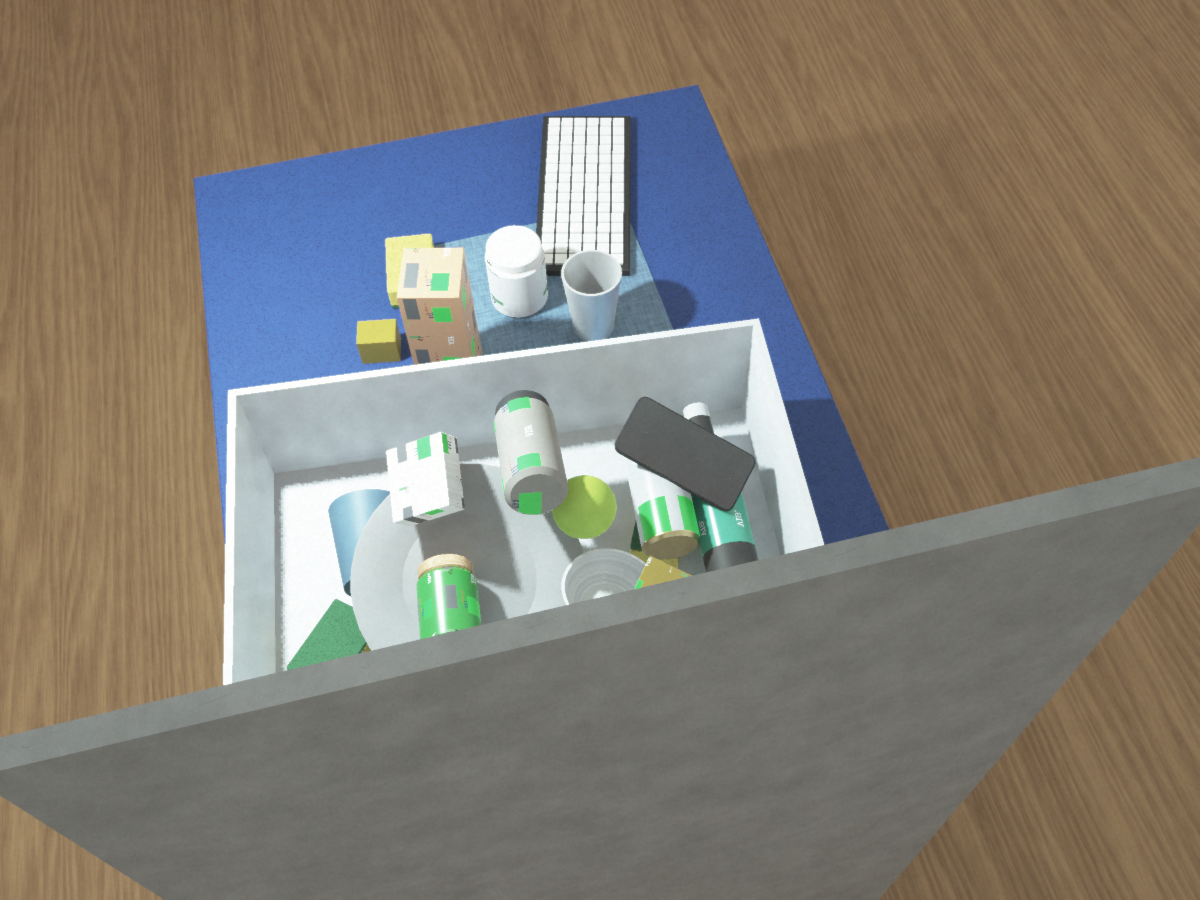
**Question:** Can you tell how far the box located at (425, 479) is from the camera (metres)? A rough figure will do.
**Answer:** Close to 1.2m.

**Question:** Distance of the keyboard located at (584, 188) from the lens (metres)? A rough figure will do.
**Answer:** It's about 1.7m away.

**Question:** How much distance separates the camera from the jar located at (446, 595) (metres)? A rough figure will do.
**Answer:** Somewhere near 1.2m.

